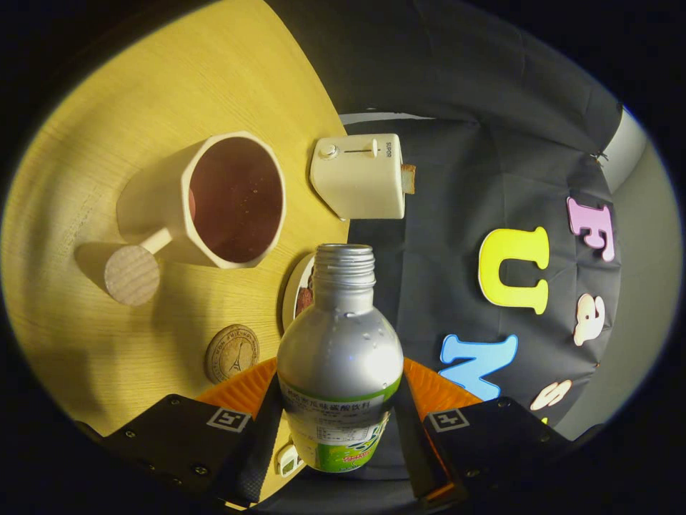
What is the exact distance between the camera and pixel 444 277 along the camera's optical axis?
66.5 centimetres

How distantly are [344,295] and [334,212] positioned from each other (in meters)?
0.432

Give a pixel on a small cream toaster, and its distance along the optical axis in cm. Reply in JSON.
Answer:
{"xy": [359, 177], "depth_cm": 37.0}

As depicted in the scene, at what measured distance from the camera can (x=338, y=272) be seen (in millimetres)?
93

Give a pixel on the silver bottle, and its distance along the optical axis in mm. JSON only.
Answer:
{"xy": [339, 357], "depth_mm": 85}

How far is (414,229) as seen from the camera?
0.710 meters

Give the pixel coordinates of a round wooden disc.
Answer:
[131,275]

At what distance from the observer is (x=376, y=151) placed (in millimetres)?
357

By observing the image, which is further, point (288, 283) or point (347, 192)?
point (347, 192)

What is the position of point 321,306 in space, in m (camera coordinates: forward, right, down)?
(0.098, -0.009, 0.024)

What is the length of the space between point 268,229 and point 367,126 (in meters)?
0.922

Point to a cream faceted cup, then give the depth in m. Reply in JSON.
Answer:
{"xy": [216, 204], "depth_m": 0.160}

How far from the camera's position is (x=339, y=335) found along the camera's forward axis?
0.090m

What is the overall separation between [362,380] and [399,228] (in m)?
0.679

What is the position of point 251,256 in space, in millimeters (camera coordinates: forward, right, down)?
(127, -52, -1)

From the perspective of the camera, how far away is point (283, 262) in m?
0.337

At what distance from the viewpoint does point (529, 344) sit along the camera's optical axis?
0.552 m

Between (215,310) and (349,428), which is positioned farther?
(215,310)

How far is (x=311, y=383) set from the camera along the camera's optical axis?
3.33 inches

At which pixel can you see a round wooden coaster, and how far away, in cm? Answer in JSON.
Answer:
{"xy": [231, 353], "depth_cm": 22.7}

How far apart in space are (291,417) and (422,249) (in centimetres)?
66.9

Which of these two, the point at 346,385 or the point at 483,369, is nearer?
the point at 346,385
